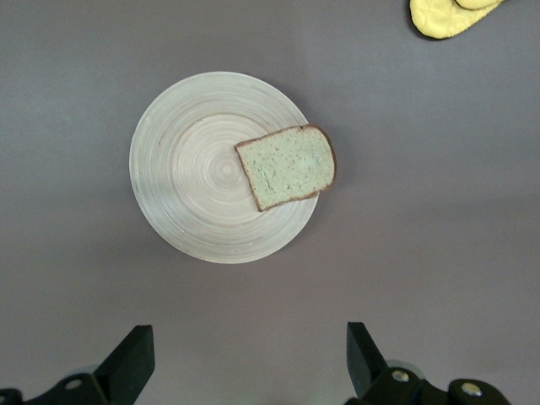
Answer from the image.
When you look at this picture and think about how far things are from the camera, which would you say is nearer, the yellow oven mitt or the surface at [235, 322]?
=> yellow oven mitt
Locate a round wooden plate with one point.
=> [190, 181]
